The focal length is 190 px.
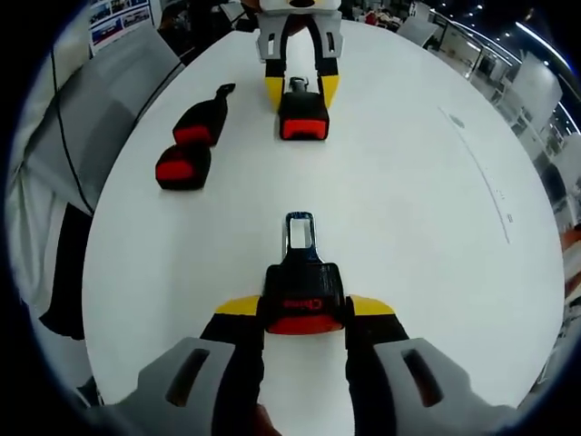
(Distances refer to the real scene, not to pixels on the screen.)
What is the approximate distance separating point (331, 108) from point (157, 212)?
10.02 inches

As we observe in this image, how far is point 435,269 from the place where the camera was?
0.475 ft

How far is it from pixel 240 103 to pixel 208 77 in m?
0.172

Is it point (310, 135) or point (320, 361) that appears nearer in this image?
point (320, 361)

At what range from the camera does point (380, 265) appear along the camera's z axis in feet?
0.480

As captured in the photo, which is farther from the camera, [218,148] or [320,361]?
[218,148]

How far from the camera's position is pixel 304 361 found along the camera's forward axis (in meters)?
0.111

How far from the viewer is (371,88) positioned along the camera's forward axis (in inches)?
11.22

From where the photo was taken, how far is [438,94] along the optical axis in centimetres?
33.4

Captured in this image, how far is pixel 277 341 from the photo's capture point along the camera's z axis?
4.64 inches

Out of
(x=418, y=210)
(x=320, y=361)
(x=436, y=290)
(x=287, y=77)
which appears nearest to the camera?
(x=320, y=361)

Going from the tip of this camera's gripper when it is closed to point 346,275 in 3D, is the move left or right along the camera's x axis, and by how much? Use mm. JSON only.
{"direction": "right", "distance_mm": 36}

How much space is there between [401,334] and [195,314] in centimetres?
13.9

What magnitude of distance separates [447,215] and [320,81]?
21.8 centimetres

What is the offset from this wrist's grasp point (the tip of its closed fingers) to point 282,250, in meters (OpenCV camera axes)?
(-0.014, -0.035, 0.023)

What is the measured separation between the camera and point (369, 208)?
0.169 metres

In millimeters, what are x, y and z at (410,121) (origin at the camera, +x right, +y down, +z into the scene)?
(192, -157, 249)

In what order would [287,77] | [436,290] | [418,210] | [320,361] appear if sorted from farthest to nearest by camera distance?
[287,77] > [418,210] > [436,290] > [320,361]

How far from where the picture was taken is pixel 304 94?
20.2 cm

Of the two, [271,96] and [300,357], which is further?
[271,96]

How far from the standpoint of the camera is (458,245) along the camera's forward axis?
0.513 feet

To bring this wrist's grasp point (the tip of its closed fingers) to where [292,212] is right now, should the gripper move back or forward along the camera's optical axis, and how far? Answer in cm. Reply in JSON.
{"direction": "forward", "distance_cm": 3.8}

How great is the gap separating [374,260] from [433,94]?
49.7 centimetres

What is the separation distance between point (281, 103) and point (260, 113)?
0.042 meters

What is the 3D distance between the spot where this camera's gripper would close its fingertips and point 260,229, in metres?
0.068

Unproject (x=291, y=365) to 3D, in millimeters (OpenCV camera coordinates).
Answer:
(-2, 109, 109)

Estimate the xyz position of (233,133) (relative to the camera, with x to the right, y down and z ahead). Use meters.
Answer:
(-0.073, -0.098, 0.207)
